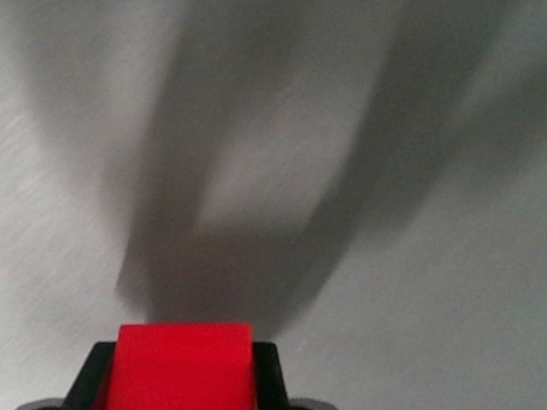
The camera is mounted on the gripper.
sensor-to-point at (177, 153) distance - 5 inches
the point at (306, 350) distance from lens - 7 inches
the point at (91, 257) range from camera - 5 inches
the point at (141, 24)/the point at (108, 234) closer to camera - the point at (141, 24)
